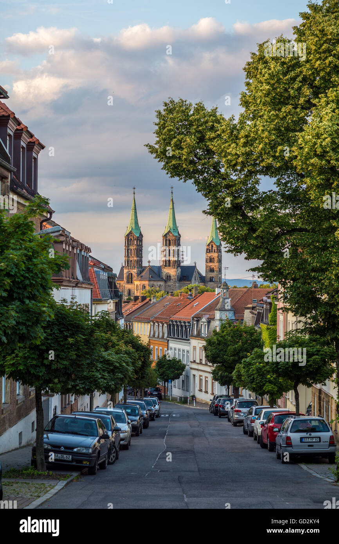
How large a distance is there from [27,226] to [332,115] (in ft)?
26.0

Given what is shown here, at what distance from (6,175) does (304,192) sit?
344 inches

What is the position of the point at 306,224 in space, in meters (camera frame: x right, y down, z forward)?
(3.57, -1.24, 17.70)

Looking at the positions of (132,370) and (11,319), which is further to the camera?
(132,370)

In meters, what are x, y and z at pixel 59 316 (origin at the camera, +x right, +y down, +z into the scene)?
(-2.63, 1.05, 16.28)

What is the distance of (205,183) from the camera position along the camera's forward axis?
18.5 m

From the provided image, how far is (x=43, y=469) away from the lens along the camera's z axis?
51.4 ft

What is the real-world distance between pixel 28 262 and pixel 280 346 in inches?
809

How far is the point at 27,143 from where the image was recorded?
26.6 m

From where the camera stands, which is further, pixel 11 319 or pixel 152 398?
pixel 152 398

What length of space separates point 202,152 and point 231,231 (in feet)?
8.56

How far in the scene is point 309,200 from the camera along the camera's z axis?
18.8 meters

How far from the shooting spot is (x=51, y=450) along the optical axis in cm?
1628

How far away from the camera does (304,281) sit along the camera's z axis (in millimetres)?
16875

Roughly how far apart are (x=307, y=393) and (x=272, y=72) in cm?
2846

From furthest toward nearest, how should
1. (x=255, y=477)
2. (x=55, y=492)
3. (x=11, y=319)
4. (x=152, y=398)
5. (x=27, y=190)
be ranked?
(x=152, y=398)
(x=27, y=190)
(x=255, y=477)
(x=55, y=492)
(x=11, y=319)

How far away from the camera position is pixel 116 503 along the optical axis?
11.7 m

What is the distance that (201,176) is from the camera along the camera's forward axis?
1875 centimetres

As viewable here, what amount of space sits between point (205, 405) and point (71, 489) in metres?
66.8

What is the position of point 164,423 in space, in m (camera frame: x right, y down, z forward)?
(-0.32, 10.00, 45.03)

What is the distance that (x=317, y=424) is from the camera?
19625 mm

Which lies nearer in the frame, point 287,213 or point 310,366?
point 287,213

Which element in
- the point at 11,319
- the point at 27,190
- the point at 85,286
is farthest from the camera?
the point at 85,286
